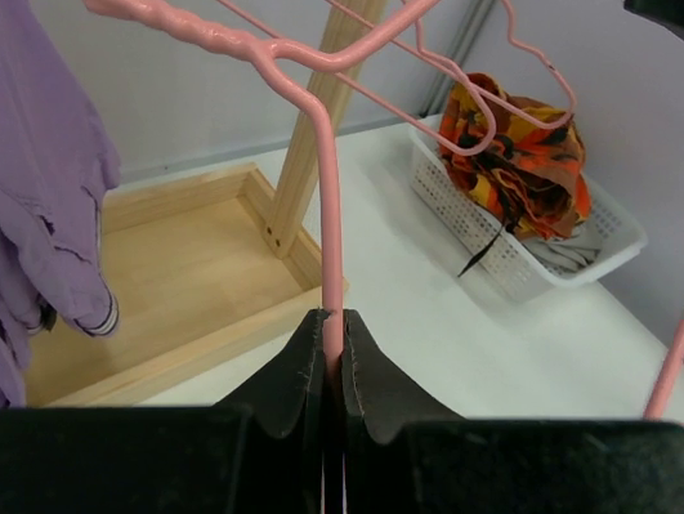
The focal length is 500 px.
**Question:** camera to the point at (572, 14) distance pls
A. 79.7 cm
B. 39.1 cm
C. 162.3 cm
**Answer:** A

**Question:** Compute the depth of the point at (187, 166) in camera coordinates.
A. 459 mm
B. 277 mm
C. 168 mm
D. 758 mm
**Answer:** D

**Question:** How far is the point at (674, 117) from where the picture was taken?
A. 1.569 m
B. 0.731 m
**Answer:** B

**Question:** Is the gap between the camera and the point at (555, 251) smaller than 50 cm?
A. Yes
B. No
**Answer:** B

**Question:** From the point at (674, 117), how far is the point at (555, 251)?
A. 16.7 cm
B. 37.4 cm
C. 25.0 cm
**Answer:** C

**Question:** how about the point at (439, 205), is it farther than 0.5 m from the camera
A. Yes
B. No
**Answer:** A

